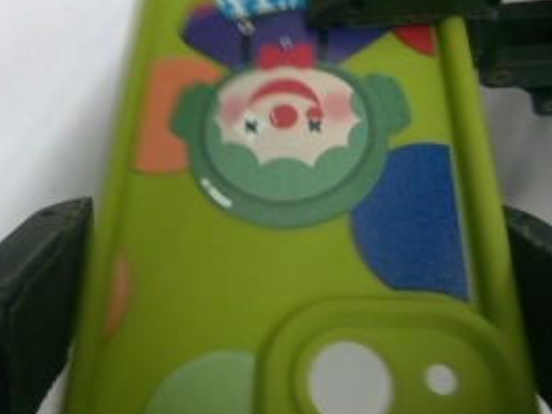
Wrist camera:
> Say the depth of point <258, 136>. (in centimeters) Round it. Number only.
8
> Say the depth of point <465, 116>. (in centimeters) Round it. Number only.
8
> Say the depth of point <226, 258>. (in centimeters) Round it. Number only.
7
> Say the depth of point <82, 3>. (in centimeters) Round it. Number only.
20
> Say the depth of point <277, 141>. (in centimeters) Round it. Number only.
8
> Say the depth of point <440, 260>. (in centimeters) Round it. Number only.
7
